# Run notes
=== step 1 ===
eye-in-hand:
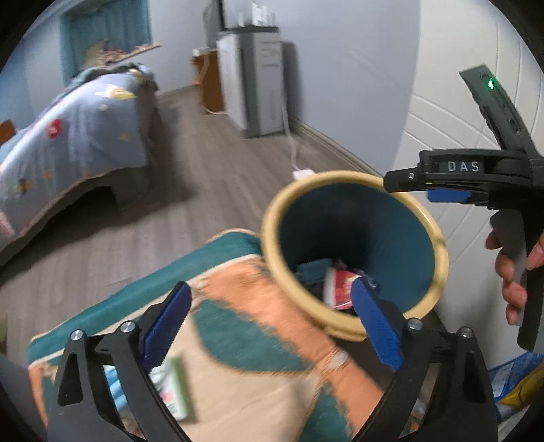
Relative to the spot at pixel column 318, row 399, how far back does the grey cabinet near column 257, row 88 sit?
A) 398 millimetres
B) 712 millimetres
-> B
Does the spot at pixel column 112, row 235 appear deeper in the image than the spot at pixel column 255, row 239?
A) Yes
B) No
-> A
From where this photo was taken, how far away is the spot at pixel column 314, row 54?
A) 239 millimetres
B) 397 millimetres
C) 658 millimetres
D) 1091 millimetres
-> C
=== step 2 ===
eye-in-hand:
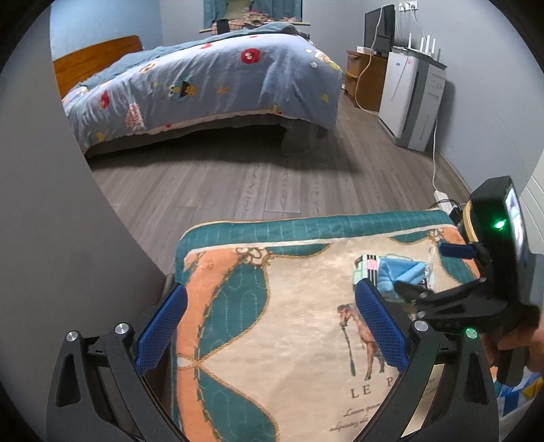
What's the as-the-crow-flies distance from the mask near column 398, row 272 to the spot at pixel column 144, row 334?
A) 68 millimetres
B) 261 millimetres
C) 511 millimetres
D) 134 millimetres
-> B
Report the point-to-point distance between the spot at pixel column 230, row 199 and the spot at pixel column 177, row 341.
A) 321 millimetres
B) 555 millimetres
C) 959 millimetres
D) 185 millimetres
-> B
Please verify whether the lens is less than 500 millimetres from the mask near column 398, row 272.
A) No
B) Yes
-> B
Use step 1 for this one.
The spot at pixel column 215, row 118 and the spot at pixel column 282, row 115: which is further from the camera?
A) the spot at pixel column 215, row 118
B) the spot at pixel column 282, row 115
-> A
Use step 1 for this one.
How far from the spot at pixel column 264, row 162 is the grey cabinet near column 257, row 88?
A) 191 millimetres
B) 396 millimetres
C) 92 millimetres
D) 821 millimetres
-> B
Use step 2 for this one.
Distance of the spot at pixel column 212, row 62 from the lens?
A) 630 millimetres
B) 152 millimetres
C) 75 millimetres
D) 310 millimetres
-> A
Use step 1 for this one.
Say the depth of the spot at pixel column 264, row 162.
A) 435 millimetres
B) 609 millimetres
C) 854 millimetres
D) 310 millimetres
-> C
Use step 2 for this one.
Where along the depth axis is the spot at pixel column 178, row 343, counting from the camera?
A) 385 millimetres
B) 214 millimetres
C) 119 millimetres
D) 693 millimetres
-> B
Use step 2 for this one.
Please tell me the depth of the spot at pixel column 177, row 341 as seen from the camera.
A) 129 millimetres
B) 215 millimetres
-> B
